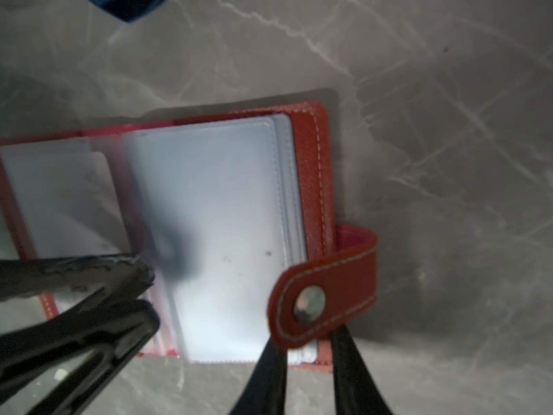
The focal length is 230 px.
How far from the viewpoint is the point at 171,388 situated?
140 mm

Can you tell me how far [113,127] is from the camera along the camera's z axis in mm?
105

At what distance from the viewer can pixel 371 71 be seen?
7.3 cm

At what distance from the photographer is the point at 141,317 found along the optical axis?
9.6 cm

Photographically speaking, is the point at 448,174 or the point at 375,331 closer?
the point at 448,174

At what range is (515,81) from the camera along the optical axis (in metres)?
0.062

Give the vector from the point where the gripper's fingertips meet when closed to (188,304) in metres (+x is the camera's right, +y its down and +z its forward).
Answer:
(-0.049, -0.008, 0.015)

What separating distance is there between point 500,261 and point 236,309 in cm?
10.4

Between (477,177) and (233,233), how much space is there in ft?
0.294

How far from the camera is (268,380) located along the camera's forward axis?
0.224 ft

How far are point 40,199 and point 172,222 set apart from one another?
6.4cm

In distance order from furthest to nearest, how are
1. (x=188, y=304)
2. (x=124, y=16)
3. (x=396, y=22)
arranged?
1. (x=188, y=304)
2. (x=124, y=16)
3. (x=396, y=22)

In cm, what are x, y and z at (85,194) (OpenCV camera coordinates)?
(-8.1, -0.5, 10.9)

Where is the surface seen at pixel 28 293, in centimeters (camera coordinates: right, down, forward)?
(-9.0, 2.9, 9.6)

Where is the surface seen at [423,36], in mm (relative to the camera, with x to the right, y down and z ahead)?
(45, -49, 66)

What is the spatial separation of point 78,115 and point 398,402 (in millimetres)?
184

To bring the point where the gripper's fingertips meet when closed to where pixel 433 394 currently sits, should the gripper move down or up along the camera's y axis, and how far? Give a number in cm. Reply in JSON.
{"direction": "down", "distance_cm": 2.6}

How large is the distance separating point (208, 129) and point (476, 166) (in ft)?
0.308

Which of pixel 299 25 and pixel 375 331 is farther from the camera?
pixel 375 331

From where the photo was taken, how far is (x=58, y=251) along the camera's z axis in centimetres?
12.1

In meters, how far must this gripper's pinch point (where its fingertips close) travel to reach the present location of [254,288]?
0.026

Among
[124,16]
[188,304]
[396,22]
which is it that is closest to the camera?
[396,22]

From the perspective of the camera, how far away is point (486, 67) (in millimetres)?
64

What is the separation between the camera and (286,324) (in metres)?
0.065

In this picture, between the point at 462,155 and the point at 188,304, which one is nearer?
the point at 462,155

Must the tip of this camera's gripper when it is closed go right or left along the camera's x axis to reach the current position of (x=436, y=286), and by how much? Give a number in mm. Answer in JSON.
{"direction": "right", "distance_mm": 51}
